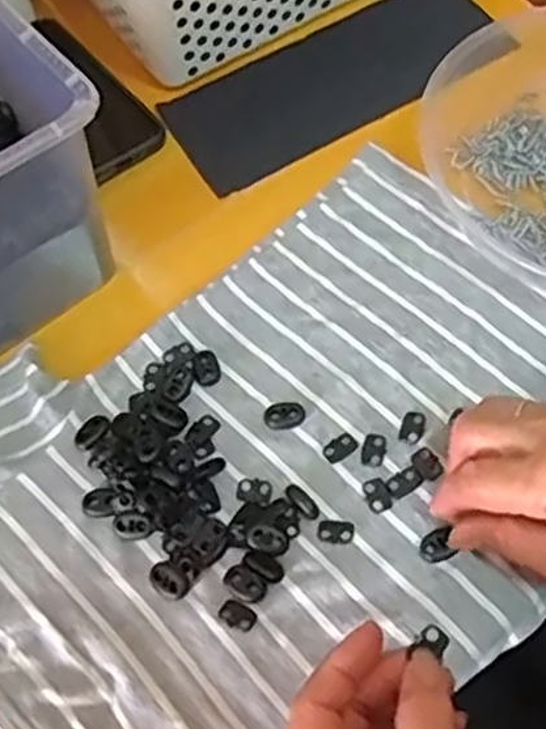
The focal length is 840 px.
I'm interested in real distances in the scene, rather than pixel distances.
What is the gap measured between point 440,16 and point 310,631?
0.629 meters

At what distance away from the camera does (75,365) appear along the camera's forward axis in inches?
19.92

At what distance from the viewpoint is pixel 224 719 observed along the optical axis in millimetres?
400

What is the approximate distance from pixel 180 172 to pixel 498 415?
10.99 inches

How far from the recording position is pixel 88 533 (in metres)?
0.455

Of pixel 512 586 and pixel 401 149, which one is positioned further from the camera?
pixel 401 149

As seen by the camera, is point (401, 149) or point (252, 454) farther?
point (401, 149)

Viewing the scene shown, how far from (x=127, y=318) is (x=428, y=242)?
0.190m

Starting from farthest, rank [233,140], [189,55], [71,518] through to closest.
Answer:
[233,140] > [189,55] > [71,518]

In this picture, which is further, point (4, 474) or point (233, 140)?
point (233, 140)

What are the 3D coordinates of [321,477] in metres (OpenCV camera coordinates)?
(0.026, 0.060, 0.450)

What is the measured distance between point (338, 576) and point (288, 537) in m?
0.032

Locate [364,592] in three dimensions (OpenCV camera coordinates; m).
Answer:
(0.046, 0.112, 0.419)

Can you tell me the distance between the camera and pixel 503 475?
1.199 feet

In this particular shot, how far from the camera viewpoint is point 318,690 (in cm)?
33.8

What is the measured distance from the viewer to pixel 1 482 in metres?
0.473

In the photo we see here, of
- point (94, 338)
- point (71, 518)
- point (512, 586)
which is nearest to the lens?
point (512, 586)

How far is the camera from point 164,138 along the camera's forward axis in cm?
58.4

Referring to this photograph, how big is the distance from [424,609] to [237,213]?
0.271 m

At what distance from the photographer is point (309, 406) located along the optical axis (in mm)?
472

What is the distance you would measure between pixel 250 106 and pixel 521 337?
434mm

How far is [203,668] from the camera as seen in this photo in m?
0.412

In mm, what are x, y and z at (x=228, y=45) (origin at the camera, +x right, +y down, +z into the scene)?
(-31, -227, 592)
